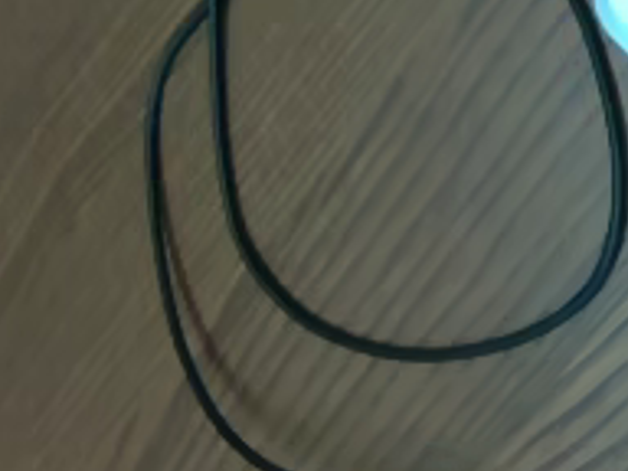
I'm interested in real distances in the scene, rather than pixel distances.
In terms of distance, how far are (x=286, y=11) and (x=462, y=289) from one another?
129 millimetres

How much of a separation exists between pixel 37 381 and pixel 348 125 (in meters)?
0.203

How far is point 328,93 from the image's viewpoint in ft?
1.341

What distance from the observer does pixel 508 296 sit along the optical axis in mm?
367

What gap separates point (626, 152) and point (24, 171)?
287 mm

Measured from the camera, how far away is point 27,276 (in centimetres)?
51.5

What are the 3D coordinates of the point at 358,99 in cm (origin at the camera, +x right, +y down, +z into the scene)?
(1.8, -5.1, 40.1)

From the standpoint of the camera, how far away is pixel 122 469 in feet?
1.597

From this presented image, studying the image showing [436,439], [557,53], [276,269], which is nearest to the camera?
[557,53]

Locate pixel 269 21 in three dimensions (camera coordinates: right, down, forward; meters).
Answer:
(-0.015, -0.084, 0.423)

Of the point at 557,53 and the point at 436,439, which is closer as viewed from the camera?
the point at 557,53

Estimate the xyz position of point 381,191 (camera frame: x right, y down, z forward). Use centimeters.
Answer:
(2.6, -1.6, 39.7)

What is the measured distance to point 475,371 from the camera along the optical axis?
0.377 metres

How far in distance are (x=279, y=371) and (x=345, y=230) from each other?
64mm

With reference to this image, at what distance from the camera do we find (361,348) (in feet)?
1.320

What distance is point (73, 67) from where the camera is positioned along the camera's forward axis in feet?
1.604

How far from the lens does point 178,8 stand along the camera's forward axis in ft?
1.482

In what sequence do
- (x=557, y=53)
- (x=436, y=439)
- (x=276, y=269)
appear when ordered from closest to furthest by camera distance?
(x=557, y=53) < (x=436, y=439) < (x=276, y=269)

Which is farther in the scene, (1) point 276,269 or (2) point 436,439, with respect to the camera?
(1) point 276,269

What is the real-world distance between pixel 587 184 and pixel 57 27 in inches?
10.21

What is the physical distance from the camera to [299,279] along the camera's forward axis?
1.387 feet

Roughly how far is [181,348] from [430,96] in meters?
0.153
